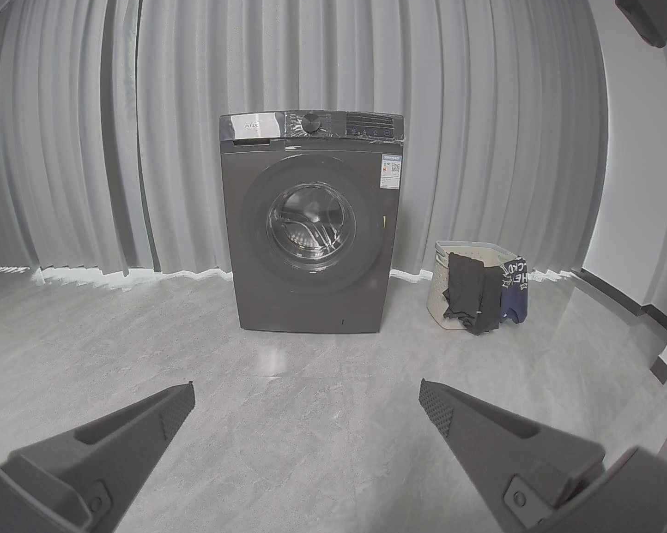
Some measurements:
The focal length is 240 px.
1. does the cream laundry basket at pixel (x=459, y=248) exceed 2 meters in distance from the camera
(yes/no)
no
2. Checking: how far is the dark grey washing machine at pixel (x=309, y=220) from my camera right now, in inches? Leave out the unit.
31
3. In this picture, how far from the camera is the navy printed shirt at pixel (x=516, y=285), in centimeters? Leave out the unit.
93
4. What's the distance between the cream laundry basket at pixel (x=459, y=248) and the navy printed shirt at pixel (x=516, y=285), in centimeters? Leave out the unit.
33
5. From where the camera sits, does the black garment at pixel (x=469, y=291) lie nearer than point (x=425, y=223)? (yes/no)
yes
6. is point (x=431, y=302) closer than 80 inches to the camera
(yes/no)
yes
